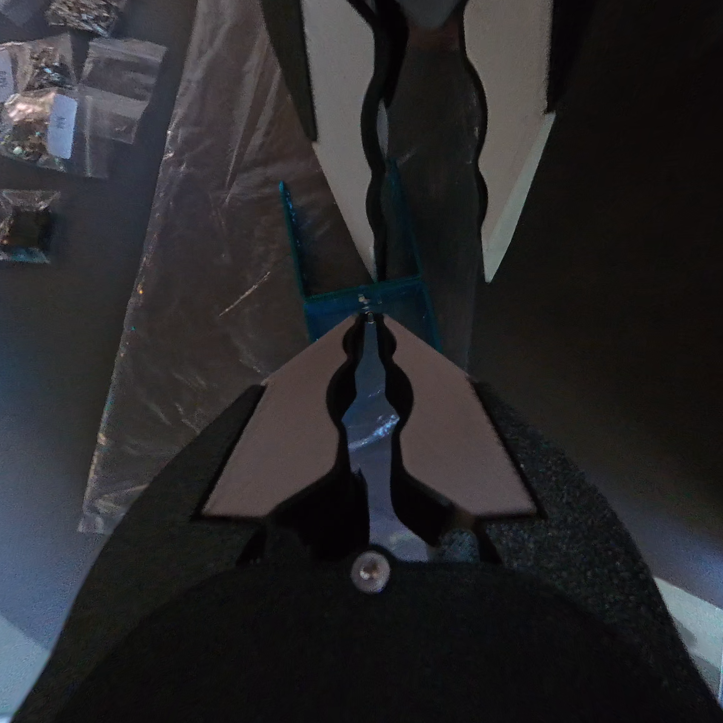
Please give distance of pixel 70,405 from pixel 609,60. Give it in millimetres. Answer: roughly 342 millimetres
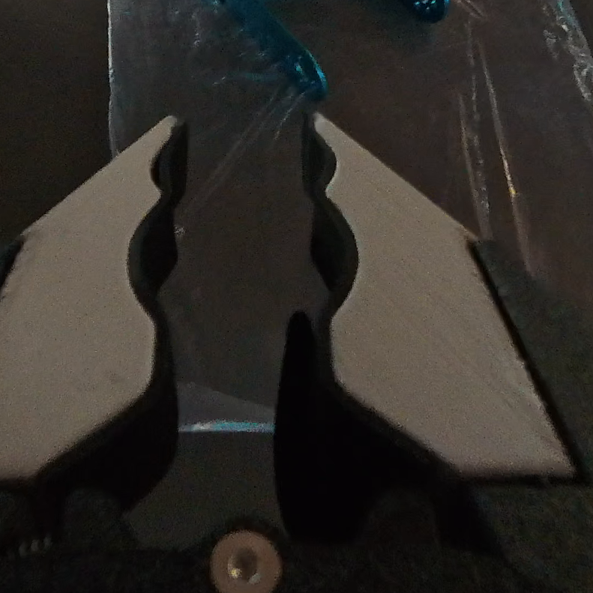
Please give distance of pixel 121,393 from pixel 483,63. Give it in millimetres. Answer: roughly 191 millimetres
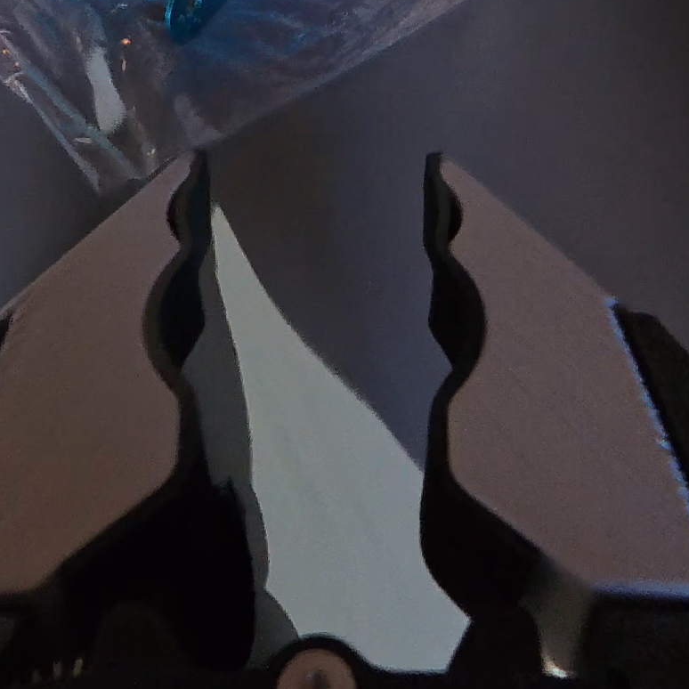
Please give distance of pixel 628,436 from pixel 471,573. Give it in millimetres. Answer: roughly 22 millimetres
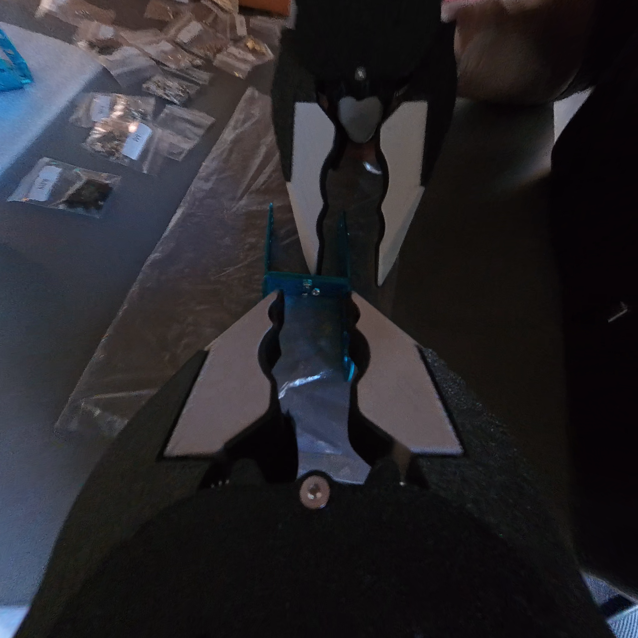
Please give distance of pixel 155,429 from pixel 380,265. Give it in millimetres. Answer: roughly 147 millimetres
